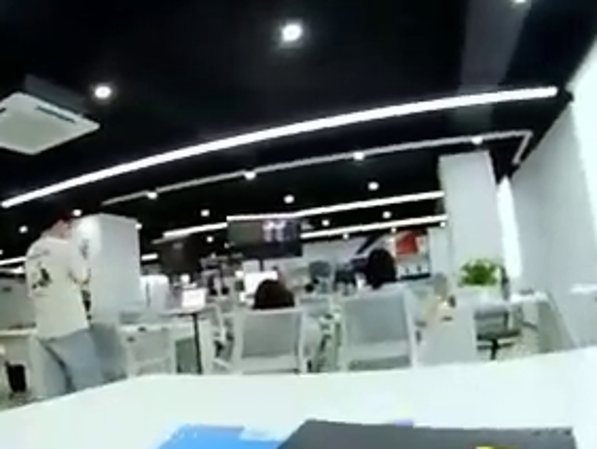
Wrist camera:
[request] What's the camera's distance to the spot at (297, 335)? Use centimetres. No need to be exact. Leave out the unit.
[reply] 264
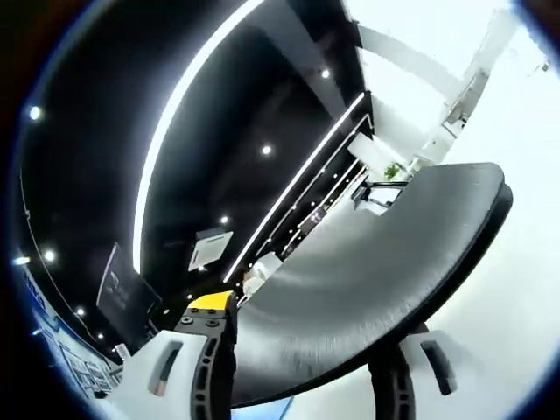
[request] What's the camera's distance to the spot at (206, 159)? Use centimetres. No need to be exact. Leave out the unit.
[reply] 238
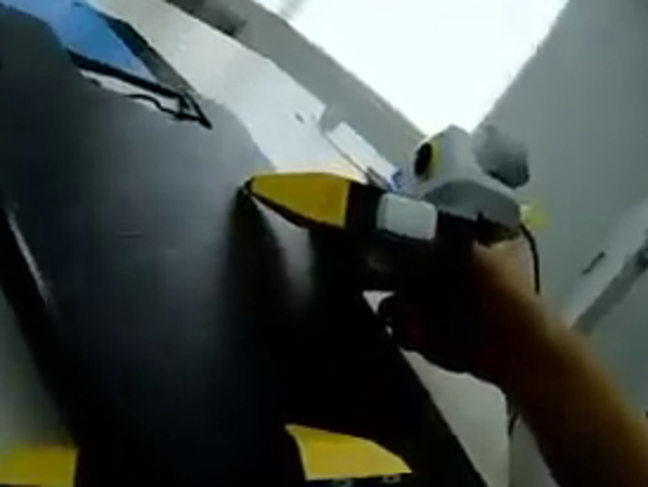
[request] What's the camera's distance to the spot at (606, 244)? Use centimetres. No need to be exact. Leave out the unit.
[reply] 205
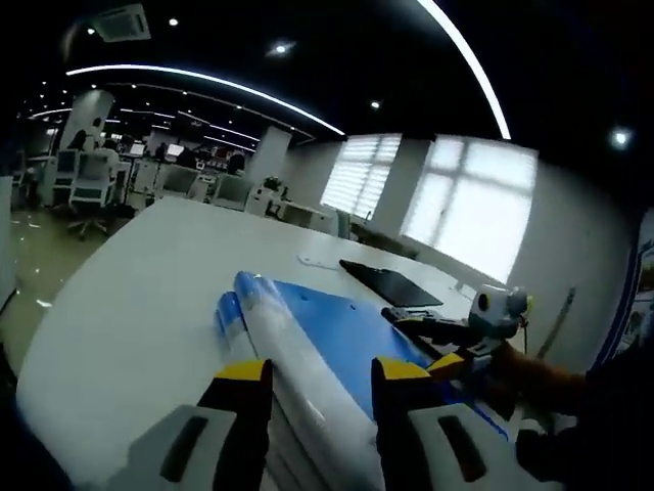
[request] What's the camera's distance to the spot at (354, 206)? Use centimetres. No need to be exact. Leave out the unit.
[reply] 412
